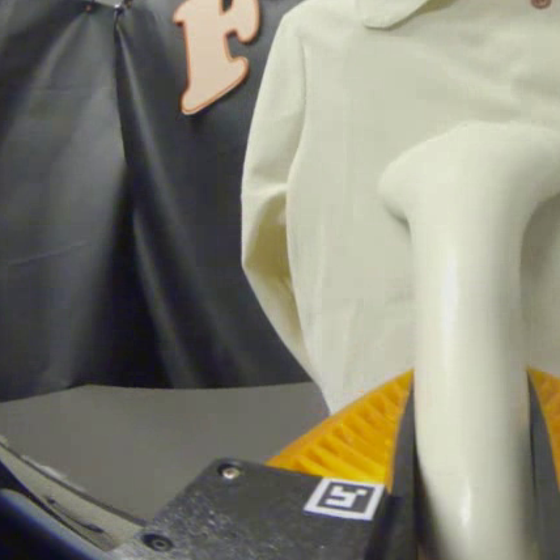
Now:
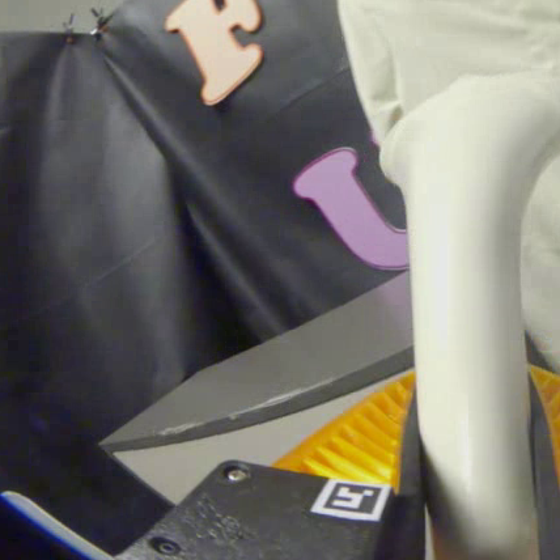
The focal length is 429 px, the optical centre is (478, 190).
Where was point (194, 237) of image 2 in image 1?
[127, 252]
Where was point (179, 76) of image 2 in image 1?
[170, 74]
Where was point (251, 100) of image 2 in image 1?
[224, 120]
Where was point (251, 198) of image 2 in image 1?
[198, 227]
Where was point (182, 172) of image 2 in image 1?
[142, 177]
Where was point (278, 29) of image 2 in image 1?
hidden
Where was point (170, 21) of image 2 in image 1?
[179, 12]
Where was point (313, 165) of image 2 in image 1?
hidden
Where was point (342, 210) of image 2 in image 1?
hidden
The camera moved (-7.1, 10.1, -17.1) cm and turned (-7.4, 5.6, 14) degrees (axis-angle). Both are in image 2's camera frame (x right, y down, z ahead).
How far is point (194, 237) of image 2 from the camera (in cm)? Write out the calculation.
In image 1: (127, 252)
Lens distortion: too large to triangulate
Estimated depth ~ 67.2 cm
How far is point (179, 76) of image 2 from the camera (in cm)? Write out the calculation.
In image 1: (170, 74)
Lens distortion: too large to triangulate
Estimated depth ~ 72.3 cm
